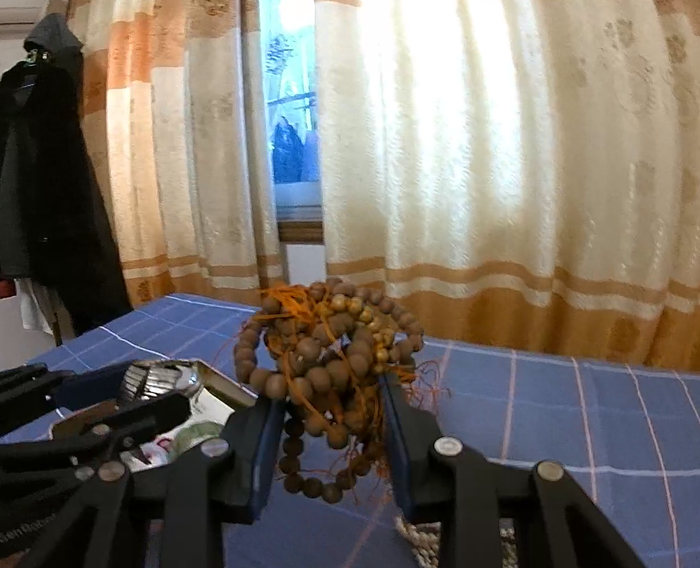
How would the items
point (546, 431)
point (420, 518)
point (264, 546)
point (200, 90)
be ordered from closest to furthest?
point (420, 518) → point (264, 546) → point (546, 431) → point (200, 90)

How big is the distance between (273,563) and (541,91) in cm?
81.3

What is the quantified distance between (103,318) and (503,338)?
1.290 meters

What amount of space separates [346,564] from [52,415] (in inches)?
15.70

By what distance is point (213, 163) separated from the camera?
0.850 metres

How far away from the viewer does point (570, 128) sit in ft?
1.886

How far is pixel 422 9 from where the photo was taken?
586 mm

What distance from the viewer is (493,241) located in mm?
759

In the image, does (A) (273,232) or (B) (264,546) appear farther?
(A) (273,232)

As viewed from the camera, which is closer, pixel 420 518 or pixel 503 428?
pixel 420 518

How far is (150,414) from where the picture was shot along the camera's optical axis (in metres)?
0.128

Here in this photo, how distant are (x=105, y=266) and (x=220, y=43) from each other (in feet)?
2.717

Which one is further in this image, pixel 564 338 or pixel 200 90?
pixel 200 90

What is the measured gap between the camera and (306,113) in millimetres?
1024

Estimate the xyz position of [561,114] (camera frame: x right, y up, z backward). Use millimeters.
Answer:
(448, 355, -569)

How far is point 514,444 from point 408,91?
2.235 ft

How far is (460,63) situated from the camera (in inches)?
23.88

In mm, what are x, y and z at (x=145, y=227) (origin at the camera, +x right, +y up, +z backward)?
(-723, 208, -1078)

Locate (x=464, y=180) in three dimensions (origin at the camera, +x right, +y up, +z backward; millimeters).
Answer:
(240, 215, -677)

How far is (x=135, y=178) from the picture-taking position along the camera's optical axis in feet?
3.358

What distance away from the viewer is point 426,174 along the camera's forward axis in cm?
71.7

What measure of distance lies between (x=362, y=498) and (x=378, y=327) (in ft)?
0.642

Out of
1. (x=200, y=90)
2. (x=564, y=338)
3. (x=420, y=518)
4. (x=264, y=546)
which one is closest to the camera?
(x=420, y=518)
